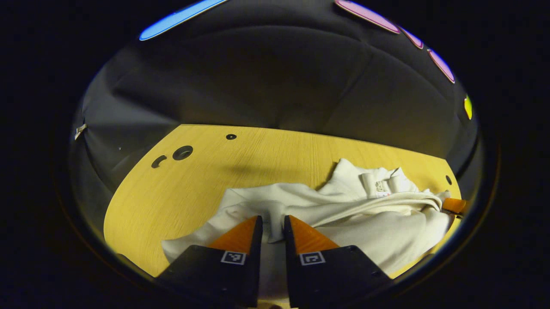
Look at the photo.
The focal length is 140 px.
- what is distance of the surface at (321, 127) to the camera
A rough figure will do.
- 29 centimeters
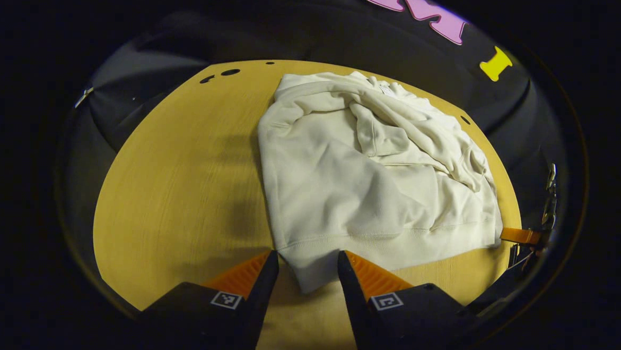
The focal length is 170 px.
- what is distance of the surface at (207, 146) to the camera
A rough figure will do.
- 20 centimeters
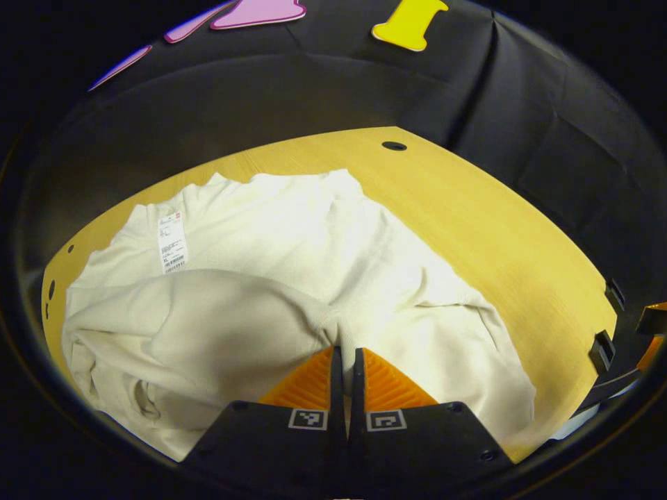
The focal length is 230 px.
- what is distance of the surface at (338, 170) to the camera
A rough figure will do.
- 30 centimeters
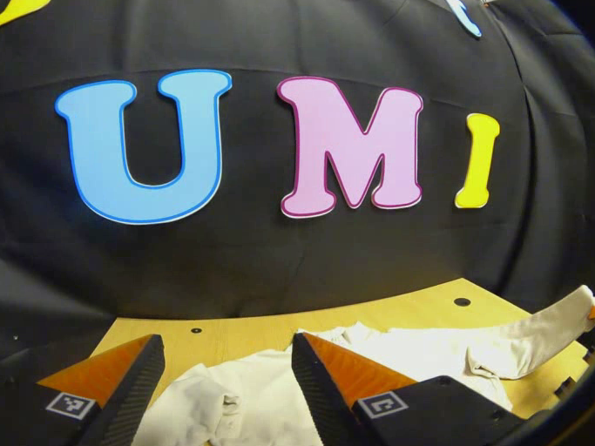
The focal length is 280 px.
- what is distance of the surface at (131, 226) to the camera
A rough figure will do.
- 48 centimeters
